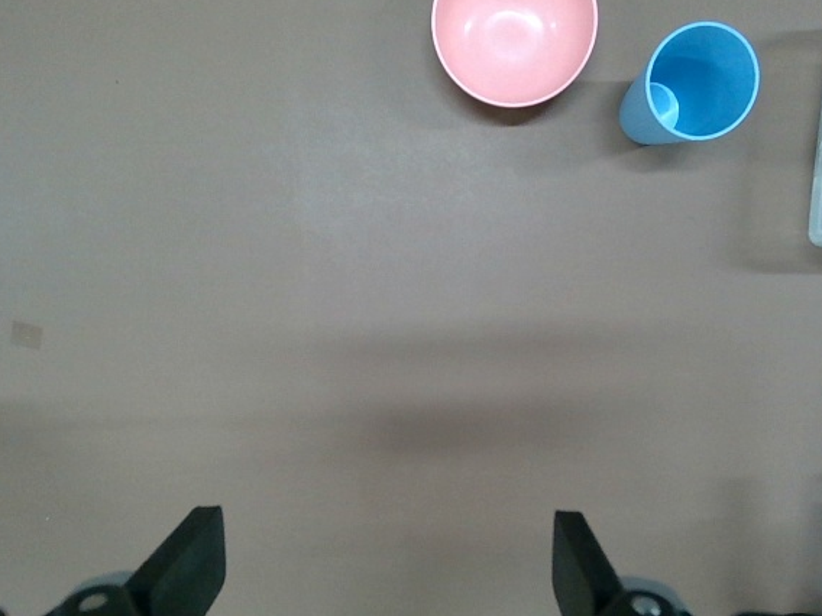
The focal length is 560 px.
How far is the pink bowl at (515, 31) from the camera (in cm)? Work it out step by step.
True span ≈ 13.3 cm
Edges: (433, 38), (594, 38)
Span in the image = 594 - 433 = 161 px
Depth = focal length · true span / span in the image = 560 · 13.3 / 161 = 46.3 cm
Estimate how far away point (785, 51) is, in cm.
50.2
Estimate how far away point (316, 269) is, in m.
0.536
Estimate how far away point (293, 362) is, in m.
0.548
